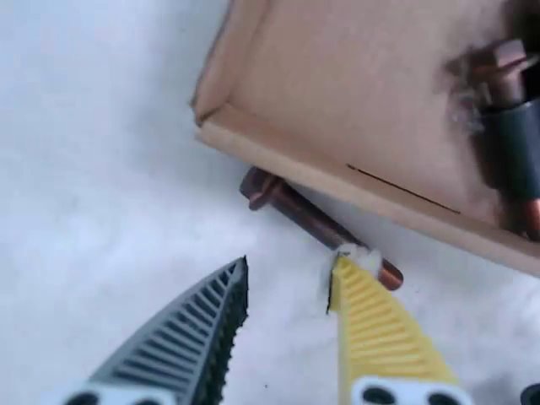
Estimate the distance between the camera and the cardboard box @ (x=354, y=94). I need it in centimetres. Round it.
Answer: 15
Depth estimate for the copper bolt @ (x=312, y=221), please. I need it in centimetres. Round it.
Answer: 15
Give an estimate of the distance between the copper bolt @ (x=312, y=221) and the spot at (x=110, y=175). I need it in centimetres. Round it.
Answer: 8
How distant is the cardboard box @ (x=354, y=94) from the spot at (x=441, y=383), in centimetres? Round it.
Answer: 10
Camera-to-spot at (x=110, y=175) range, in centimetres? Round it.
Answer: 15
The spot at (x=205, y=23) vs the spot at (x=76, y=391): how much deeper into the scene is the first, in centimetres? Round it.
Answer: 6
